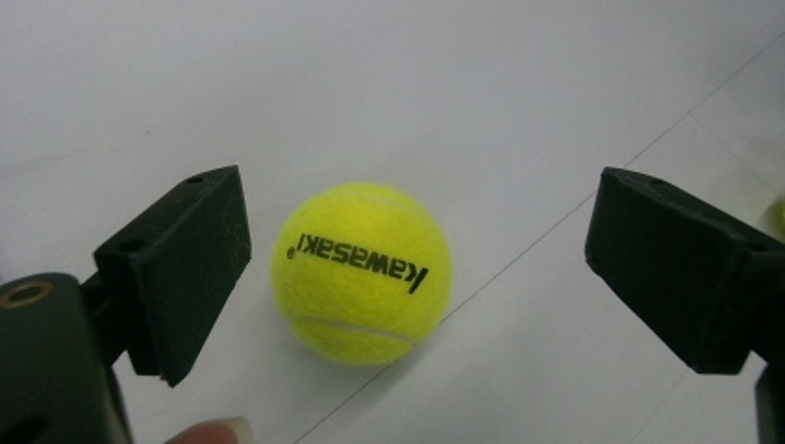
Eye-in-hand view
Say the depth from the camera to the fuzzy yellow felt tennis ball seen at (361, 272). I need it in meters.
~0.121 meters

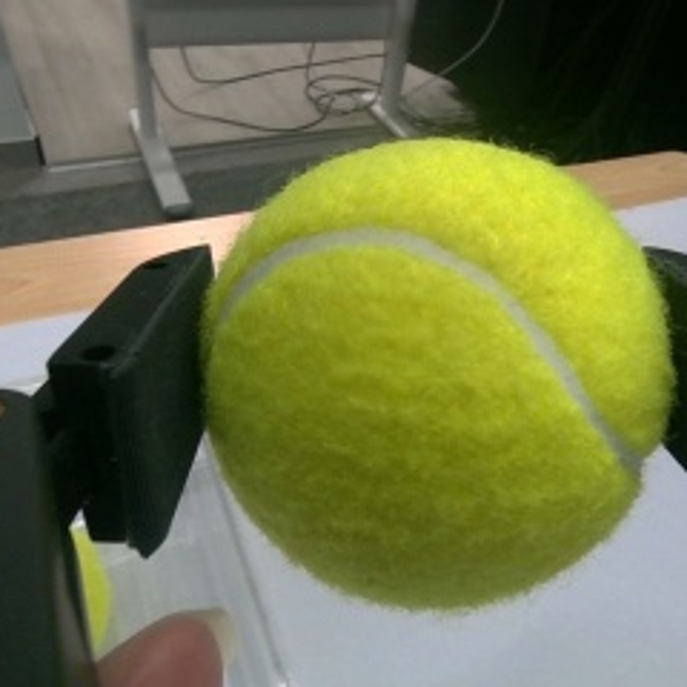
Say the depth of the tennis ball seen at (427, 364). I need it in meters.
~0.076 meters

